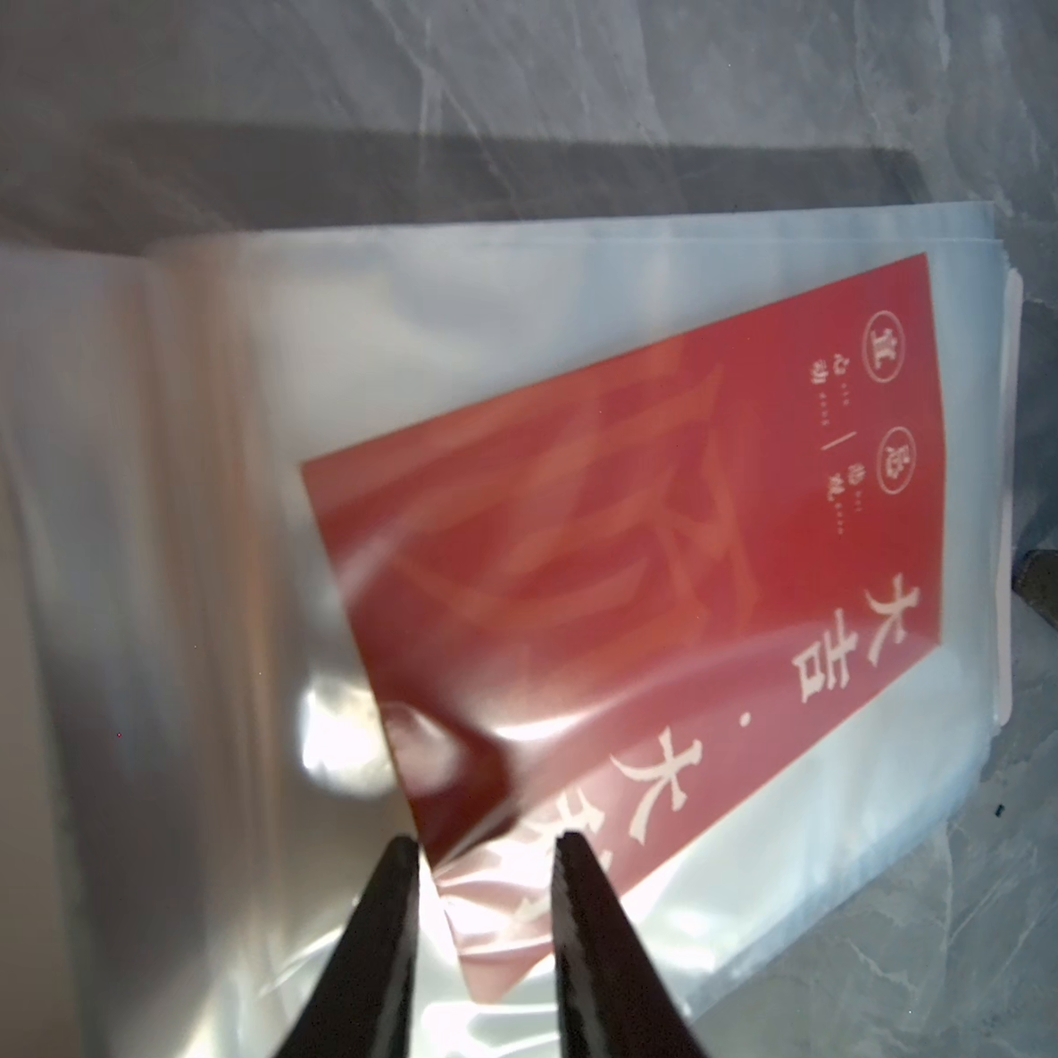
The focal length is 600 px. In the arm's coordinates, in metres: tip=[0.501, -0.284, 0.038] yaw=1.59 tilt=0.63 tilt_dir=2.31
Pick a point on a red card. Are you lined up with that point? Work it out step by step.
Red card: pixel (627, 574)
Where the gripper would land if lowered vertically: (472, 844)
Gap right in the image ≈ 0.029 m
Gap up in the image ≈ 0.040 m
Image right, in the arm's axes = (cos(yaw), sin(yaw)) = (cos(1.59), sin(1.59)) = (-0.019, 1.000)
Image up, in the arm's axes = (-sin(yaw), cos(yaw)) = (-1.000, -0.019)
Move = gap right × image right + gap up × image up = 0.029 × (-0.019, 1.000) + 0.040 × (-1.000, -0.019) = (-0.041, 0.028) m
Target = tip + move = (0.501, -0.284) + (-0.041, 0.028) = (0.460, -0.256) m
Distance to move = √((-0.041)² + 0.028²) = 0.050 m
Lined up (within 0.02 m)? 0.050 ≥ 0.02, so no
